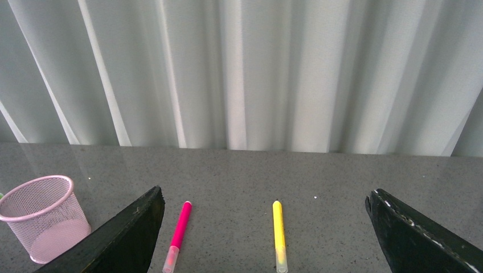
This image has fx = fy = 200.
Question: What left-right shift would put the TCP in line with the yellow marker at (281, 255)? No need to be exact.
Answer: Right by 5 cm.

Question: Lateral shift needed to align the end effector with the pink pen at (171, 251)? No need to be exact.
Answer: Left by 12 cm.

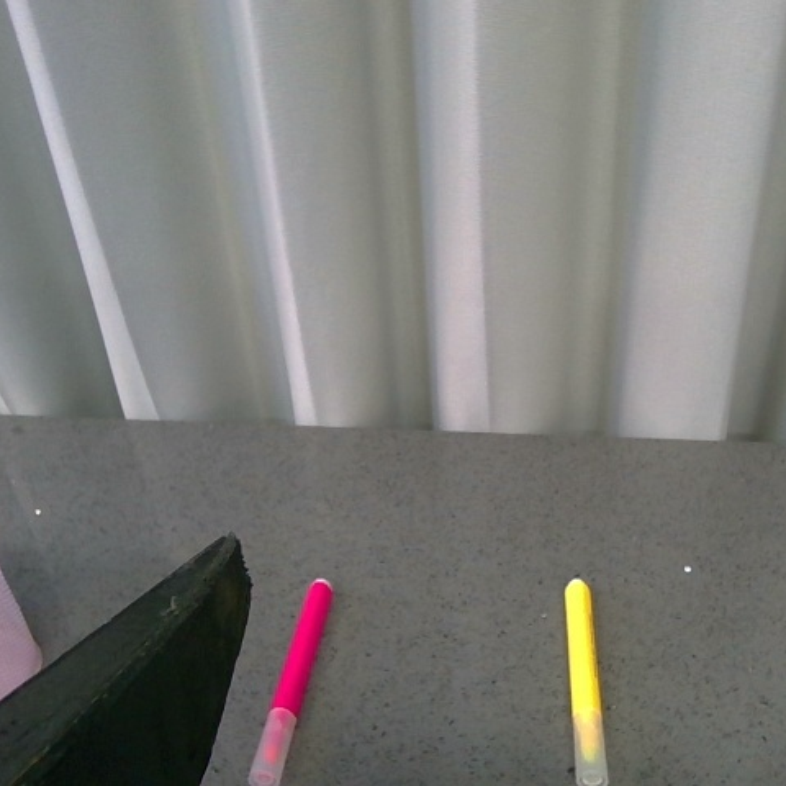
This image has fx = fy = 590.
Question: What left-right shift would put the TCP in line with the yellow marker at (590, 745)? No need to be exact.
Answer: Right by 5 cm.

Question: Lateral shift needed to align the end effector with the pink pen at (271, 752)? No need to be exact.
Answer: Left by 11 cm.

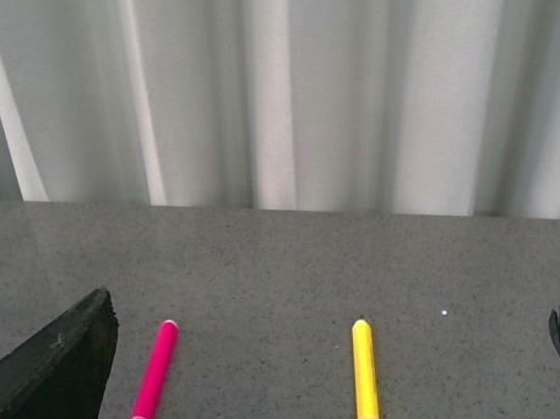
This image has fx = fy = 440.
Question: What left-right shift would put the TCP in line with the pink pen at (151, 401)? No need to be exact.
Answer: Left by 11 cm.

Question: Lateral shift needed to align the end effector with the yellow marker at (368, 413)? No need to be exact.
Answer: Right by 6 cm.

